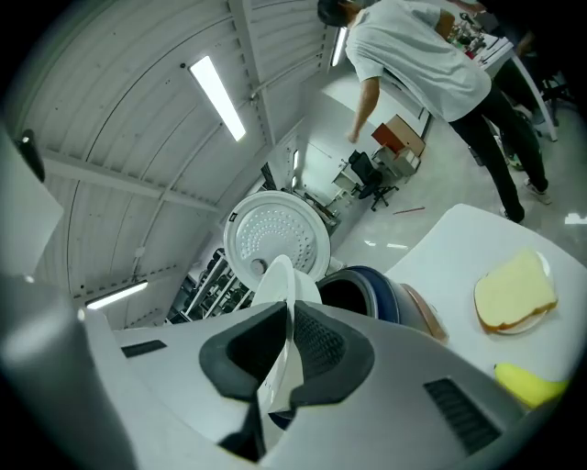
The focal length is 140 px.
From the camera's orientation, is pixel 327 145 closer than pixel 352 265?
No

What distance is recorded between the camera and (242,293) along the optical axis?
268.2cm

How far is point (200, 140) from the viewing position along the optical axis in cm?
154.8

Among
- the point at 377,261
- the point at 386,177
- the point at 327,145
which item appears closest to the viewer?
the point at 377,261

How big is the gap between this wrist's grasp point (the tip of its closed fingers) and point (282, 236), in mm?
219

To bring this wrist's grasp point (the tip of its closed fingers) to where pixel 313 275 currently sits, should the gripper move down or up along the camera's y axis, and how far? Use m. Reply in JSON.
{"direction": "down", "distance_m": 0.047}

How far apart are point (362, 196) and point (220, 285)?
3.479 metres

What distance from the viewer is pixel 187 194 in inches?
80.45

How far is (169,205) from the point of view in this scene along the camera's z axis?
179.8 centimetres

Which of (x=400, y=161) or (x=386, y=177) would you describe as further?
(x=386, y=177)

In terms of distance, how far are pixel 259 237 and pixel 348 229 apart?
3.002 metres

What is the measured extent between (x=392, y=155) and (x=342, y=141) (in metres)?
1.341

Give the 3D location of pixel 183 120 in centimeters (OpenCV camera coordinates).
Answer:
(-125.9, -132.1, 111.8)

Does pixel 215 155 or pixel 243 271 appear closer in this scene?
pixel 243 271

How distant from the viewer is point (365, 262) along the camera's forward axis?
1750 mm

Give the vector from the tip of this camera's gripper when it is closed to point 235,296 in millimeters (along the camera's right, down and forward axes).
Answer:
(-1185, 1331, 2609)

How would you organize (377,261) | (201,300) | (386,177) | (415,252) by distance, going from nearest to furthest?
(415,252) → (377,261) → (386,177) → (201,300)

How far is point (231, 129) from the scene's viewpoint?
143.8 centimetres

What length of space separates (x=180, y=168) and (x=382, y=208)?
3.303m

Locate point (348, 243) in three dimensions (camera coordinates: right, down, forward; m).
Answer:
(1.134, 0.216, 2.578)

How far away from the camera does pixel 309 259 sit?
1.030 feet

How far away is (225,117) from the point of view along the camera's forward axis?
120.8cm

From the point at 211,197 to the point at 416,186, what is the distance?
376.5 centimetres

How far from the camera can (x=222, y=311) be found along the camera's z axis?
275.1 cm

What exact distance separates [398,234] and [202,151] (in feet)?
9.746

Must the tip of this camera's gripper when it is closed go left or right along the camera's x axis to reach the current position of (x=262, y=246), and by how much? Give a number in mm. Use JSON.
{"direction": "left", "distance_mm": 62}

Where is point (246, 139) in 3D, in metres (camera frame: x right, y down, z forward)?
(-0.868, -1.829, 2.346)
